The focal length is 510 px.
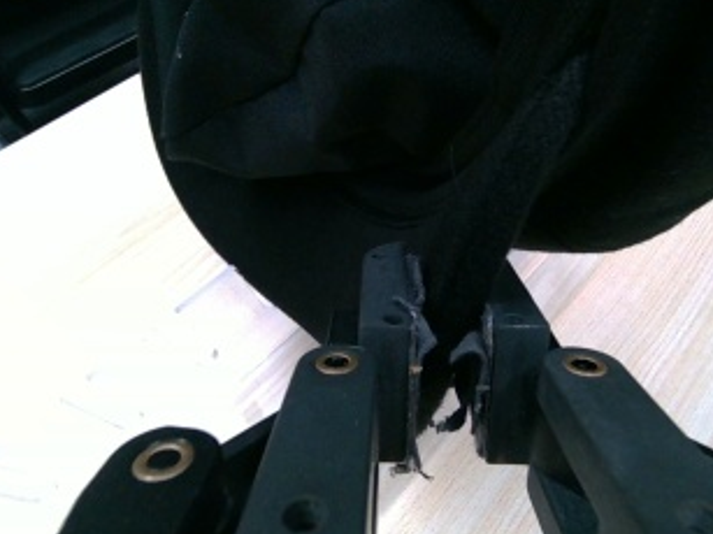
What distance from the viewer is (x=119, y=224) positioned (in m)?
0.339

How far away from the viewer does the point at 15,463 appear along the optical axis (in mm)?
247

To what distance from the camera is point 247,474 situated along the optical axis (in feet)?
0.222

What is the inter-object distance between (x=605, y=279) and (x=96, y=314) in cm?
28.0

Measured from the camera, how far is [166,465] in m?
0.063

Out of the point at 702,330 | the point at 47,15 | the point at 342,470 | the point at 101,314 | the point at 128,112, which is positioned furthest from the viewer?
the point at 47,15

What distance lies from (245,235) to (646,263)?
0.679ft

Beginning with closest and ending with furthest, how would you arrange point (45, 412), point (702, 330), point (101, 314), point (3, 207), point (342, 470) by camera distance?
point (342, 470) < point (702, 330) < point (45, 412) < point (101, 314) < point (3, 207)

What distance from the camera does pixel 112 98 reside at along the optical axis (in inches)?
17.08

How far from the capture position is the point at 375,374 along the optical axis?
73 millimetres

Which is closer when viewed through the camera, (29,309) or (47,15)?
(29,309)

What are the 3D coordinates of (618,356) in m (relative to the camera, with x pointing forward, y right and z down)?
(0.229, 0.124, 0.042)

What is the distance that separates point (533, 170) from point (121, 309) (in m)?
0.274

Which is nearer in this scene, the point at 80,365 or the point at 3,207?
the point at 80,365

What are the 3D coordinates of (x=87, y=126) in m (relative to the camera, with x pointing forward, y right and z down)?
(0.413, -0.214, -0.112)

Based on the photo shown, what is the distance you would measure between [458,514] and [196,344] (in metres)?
0.155

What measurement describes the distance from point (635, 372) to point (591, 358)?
180 millimetres

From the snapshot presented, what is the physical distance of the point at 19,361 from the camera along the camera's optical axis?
11.13 inches

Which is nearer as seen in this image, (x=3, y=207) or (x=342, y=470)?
(x=342, y=470)

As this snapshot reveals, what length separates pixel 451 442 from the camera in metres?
0.219

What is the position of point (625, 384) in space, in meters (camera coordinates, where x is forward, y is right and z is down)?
(0.068, 0.037, 0.016)

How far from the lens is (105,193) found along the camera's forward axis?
0.360 m

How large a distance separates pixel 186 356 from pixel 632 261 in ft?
0.789
